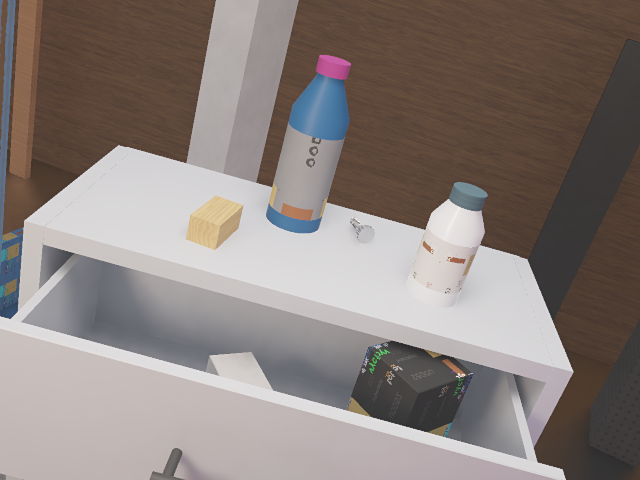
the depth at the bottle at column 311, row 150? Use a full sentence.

From where the picture was taken, the bottle at column 311, row 150 is about 62.3cm away.

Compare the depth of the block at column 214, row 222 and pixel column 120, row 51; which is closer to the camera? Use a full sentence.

Between the block at column 214, row 222 and pixel column 120, row 51, the one that comes first in depth is the block at column 214, row 222.

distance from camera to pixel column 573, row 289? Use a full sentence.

Seen from the camera, pixel column 573, row 289 lies at a depth of 338.5cm.

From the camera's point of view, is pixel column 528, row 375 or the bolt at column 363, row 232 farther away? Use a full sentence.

Of the bolt at column 363, row 232 and pixel column 528, row 375, the one farther from the camera is the bolt at column 363, row 232.

